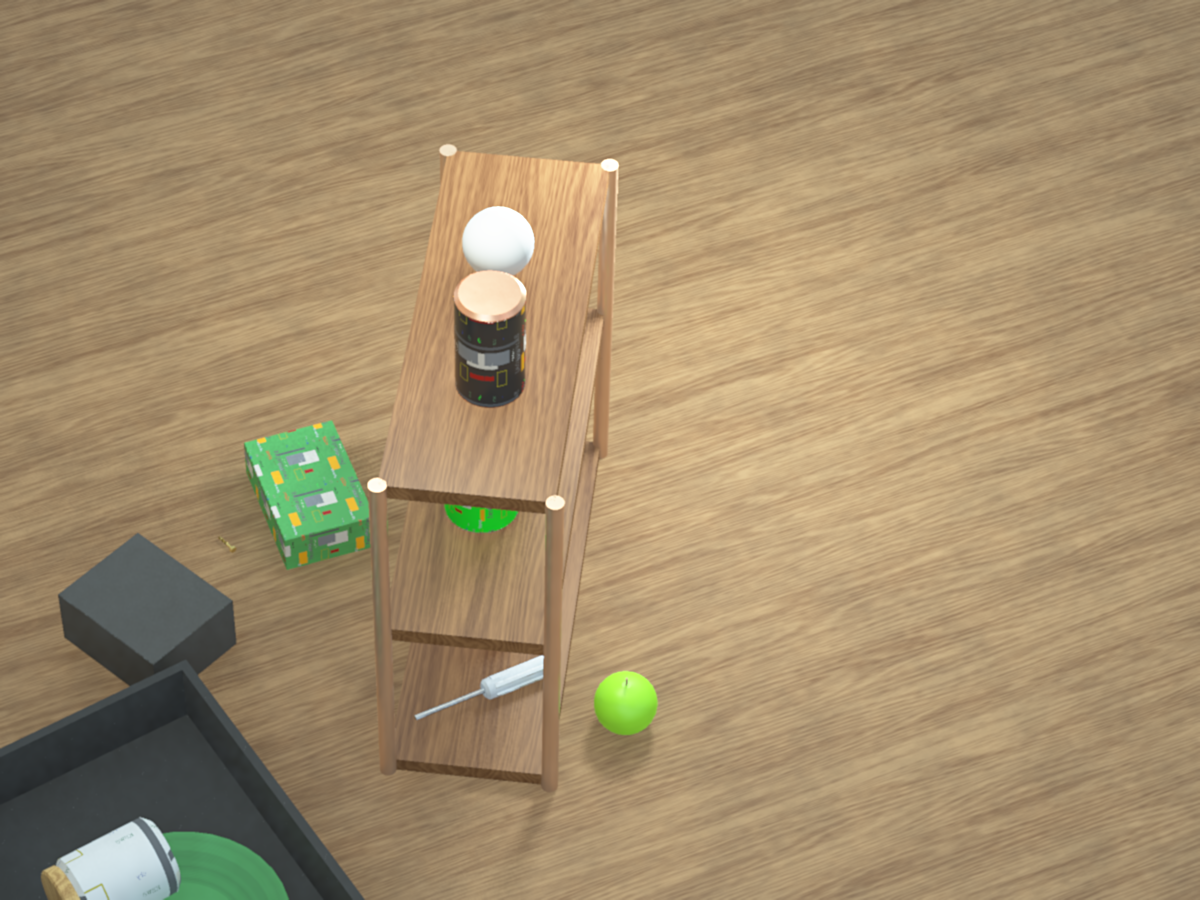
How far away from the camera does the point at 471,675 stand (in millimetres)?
3413

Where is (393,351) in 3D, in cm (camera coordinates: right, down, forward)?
(-23.2, -11.1, 374.9)

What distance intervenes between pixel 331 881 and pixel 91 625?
405 millimetres

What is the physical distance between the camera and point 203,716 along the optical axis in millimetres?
3338

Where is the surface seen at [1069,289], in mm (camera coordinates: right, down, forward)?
(541, -185, 3841)

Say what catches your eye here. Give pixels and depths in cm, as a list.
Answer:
- ball (498, 241): 317.4 cm

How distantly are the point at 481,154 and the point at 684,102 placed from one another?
74.7 cm

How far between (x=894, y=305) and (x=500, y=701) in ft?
2.437

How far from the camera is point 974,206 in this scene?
12.903ft

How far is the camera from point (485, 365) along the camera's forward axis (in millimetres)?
3060

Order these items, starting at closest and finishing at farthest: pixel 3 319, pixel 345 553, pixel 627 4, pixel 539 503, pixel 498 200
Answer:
pixel 539 503 < pixel 498 200 < pixel 345 553 < pixel 3 319 < pixel 627 4

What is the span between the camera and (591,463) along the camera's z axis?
3.616 m

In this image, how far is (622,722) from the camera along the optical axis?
10.990 ft

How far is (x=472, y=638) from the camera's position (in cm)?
318.4

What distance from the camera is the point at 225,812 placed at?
330.5cm

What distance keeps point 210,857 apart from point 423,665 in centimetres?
31.6

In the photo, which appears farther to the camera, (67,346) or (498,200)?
(67,346)

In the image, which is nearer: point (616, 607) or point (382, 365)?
point (616, 607)
